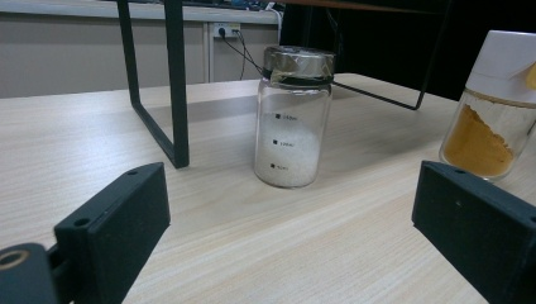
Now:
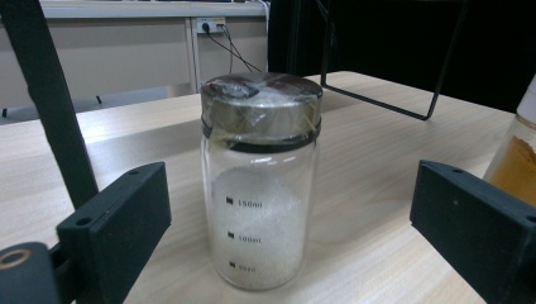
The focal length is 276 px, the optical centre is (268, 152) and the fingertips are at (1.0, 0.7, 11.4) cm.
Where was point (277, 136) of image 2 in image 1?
[310, 74]
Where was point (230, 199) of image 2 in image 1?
[278, 115]
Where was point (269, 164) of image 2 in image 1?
[302, 94]
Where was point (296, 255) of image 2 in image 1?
[313, 164]
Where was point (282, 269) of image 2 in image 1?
[304, 172]
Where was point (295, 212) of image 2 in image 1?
[315, 129]
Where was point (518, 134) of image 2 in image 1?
[467, 102]
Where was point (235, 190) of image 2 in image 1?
[282, 109]
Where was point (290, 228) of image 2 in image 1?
[311, 142]
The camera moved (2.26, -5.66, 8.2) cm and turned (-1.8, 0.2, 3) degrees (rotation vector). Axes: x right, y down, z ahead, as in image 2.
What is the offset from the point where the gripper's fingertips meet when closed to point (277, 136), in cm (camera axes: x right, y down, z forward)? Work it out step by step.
Same point in image 1: (310, 74)
Lens distortion: small
With the camera's turn undone = (310, 74) rotated by (1.8, -0.2, -3) degrees = (305, 63)
Parallax in y = 63 - 136 = -73 px
Pixels from centre = 63 - 152 = -89 px
Depth = (focal length * move down - pixels from centre * move ahead) / parallax = (276 * (-5.66) - (-89) * 8.2) / (-73) = (-1562.16 - (-729.8)) / (-73) = -832.36 / (-73) = 11.4 cm
Right of the camera = (x - centre x) * depth / focal length = (277 - 268) * 11.4 / 276 = 0.4 cm
Down from the camera = (y - centre y) * depth / focal length = (136 - 152) * 11.4 / 276 = -0.7 cm
From the fingertips = (right, down, depth) - fingertips = (0.4, -0.7, 11.4) - (1.0, 0.7, 11.4) = (-0.6, -1.4, 0.0) cm
Between the fingers? maybe
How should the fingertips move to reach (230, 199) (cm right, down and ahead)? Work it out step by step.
Same point in image 1: (278, 115)
Lens distortion: small
With the camera's turn undone = (278, 115) rotated by (1.8, -0.2, -3) degrees = (275, 106)
Parallax in y = 106 - 199 = -93 px
Pixels from centre = 106 - 152 = -46 px
Depth = (focal length * move down - pixels from centre * move ahead) / parallax = (276 * (-5.66) - (-46) * 8.2) / (-93) = (-1562.16 - (-377.2)) / (-93) = -1184.96 / (-93) = 12.7 cm
Right of the camera = (x - centre x) * depth / focal length = (230 - 268) * 12.7 / 276 = -1.7 cm
Down from the camera = (y - centre y) * depth / focal length = (199 - 152) * 12.7 / 276 = 2.2 cm
From the fingertips = (right, down, depth) - fingertips = (-1.7, 2.2, 12.7) - (1.0, 0.7, 11.4) = (-2.7, 1.5, 1.3) cm
Between the fingers? maybe
